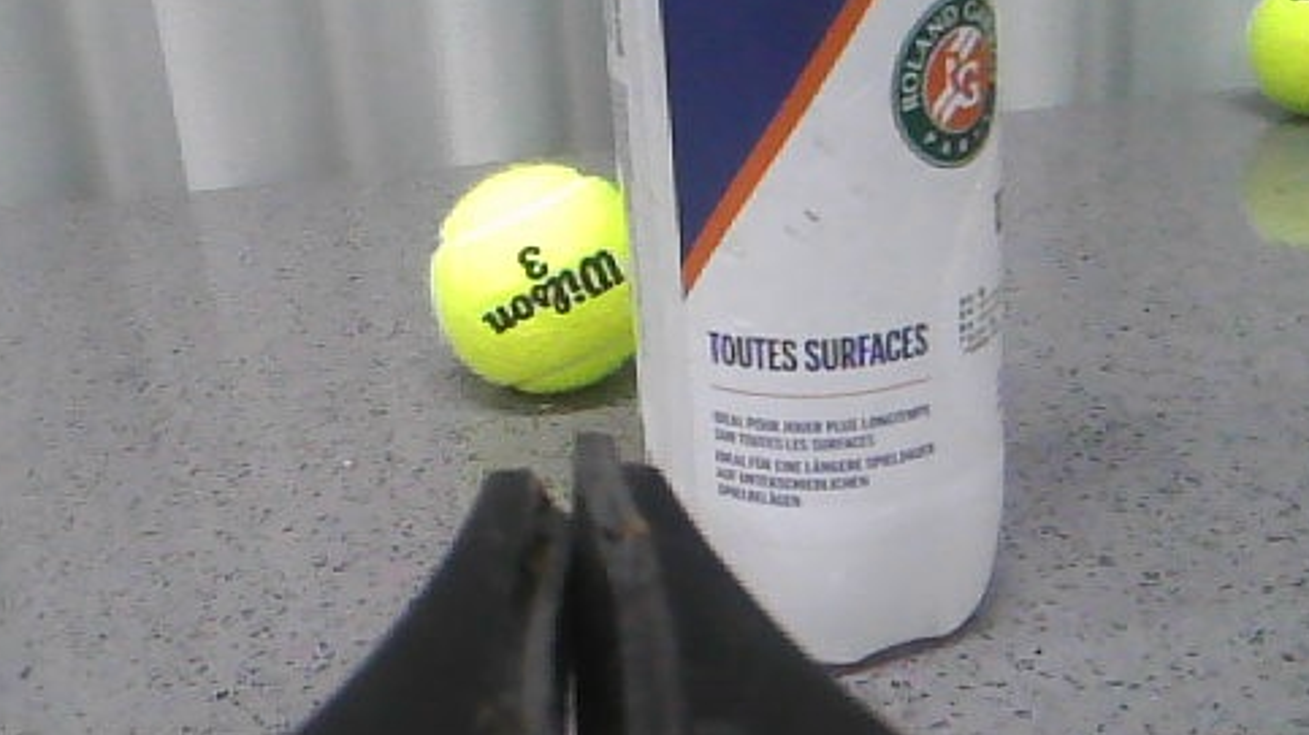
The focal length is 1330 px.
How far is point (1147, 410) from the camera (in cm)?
34.8
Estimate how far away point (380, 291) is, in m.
0.488
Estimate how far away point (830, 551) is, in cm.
24.9
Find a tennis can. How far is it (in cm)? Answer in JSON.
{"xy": [814, 180], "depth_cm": 22.4}
